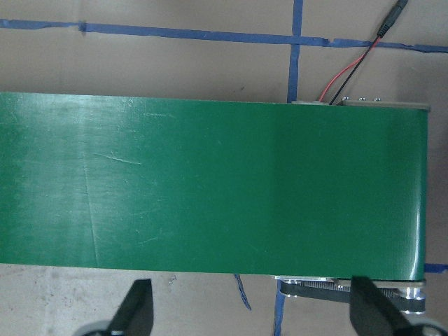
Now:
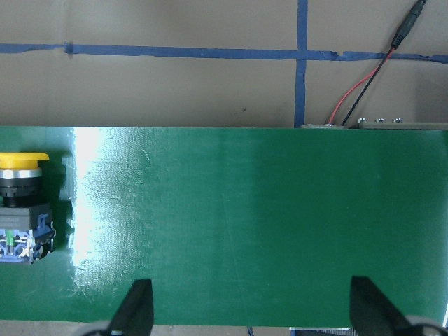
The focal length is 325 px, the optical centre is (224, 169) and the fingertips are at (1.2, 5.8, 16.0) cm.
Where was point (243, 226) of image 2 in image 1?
[242, 188]
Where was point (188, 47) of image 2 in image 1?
[192, 29]
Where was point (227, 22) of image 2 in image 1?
[228, 7]
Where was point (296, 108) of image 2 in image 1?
[289, 88]
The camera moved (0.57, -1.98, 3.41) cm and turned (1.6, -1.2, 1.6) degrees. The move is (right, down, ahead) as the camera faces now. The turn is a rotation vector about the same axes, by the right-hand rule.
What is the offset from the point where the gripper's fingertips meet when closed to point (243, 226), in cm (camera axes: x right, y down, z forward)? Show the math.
Match in image 1: (242, 188)
Lens distortion: small
Without the rotation = (242, 188) rotated by (-1.6, 1.2, -1.6) degrees = (250, 197)
Disparity in y = 197 - 226 = -29 px
Pixels from centre = 197 - 169 = 28 px
Depth = (focal length × move down - pixels from centre × move ahead) / disparity = (325 × (-1.98) - 28 × 3.41) / (-29) = (-643.5 - 95.48) / (-29) = -738.98 / (-29) = 25.5 cm
Right of the camera = (x - centre x) × depth / focal length = (243 - 224) × 25.5 / 325 = 1.5 cm
Down from the camera = (y - centre y) × depth / focal length = (226 - 169) × 25.5 / 325 = 4.5 cm
Offset = (right, down, depth) - fingertips = (1.5, 4.5, 25.5) - (1.2, 5.8, 16.0) = (0.3, -1.3, 9.5) cm
Between the fingers? no
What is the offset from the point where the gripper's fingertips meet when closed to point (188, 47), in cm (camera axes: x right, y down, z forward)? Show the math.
Match in image 1: (192, 29)
Lens distortion: small
Without the rotation = (192, 29) rotated by (-1.6, 1.2, -1.6) degrees = (195, 41)
Disparity in x = 195 - 188 = 7 px, too small to triangulate
Depth by eye ≈ 32.8 cm
Right of the camera = (x - centre x) × depth / focal length = (188 - 224) × 32.8 / 325 = -3.6 cm
Down from the camera = (y - centre y) × depth / focal length = (47 - 169) × 32.8 / 325 = -12.3 cm
Offset = (right, down, depth) - fingertips = (-3.6, -12.3, 32.8) - (1.2, 5.8, 16.0) = (-4.8, -18.1, 16.8) cm
Between the fingers? no
